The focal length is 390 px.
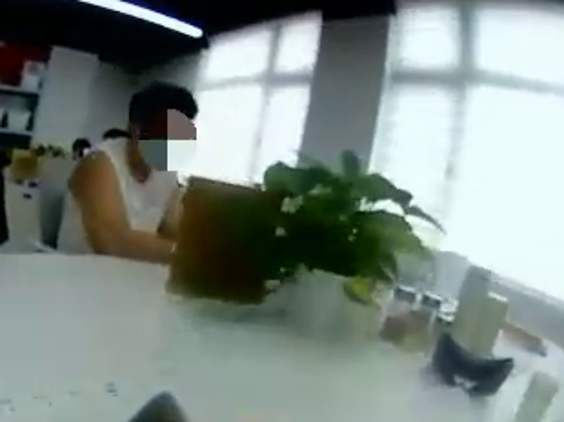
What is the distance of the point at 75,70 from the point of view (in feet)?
13.95

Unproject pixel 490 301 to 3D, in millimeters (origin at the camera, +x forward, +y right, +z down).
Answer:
(773, 496, 179)

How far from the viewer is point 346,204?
73.6 centimetres

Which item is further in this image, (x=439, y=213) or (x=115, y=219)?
(x=439, y=213)

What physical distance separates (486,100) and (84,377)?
2.48 meters

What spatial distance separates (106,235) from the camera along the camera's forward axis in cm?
94.5

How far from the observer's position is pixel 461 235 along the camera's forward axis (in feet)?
6.98

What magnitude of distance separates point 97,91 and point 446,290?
4.73 metres

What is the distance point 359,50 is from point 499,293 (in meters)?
1.92

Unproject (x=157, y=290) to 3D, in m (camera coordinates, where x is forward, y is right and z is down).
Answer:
(0.755, -0.261, 0.165)

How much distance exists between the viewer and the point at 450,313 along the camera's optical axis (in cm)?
85.4

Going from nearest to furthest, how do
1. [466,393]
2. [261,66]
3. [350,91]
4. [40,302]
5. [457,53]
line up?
[40,302] → [466,393] → [457,53] → [350,91] → [261,66]

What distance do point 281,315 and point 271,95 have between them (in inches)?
112.12

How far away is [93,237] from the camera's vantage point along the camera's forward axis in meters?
0.95

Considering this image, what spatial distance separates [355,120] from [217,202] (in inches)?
83.72

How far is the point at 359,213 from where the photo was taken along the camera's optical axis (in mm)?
718

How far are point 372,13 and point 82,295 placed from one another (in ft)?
9.39

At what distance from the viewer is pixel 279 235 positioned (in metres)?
0.80

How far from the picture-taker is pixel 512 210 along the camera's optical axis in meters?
1.93

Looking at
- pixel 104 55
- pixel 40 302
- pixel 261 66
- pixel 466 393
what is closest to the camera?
pixel 40 302

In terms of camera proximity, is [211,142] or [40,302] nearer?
[40,302]

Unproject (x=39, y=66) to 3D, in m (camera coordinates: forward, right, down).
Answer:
(3.855, -2.885, -1.989)

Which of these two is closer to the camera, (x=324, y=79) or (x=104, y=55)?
(x=324, y=79)
